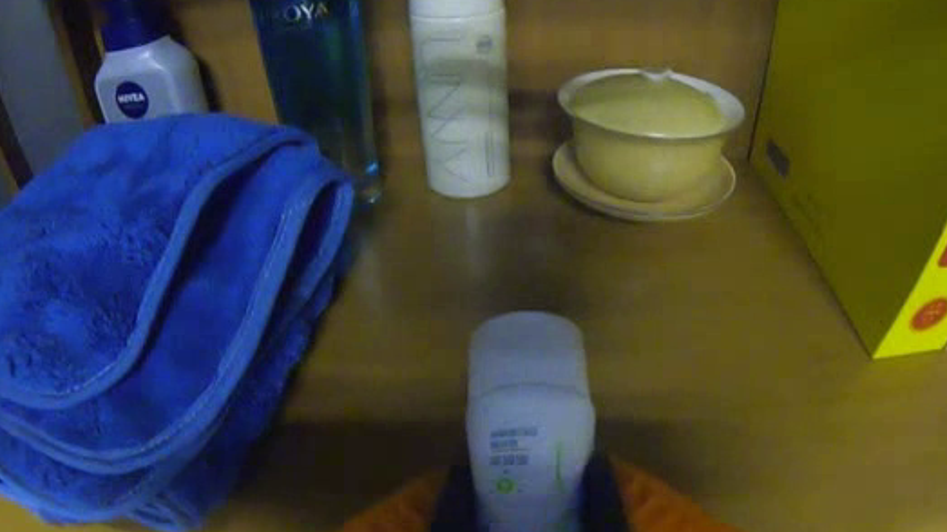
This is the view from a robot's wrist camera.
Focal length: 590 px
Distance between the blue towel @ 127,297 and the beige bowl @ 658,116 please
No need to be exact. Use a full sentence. The 3D distance between the blue towel @ 127,297 and the beige bowl @ 658,116 comes to 220 mm.
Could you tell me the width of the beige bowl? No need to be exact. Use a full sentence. Side to side, the width of the beige bowl is about 67 mm.
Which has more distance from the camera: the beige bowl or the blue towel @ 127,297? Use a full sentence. When the blue towel @ 127,297 and the beige bowl are compared by camera distance, the farther is the beige bowl.
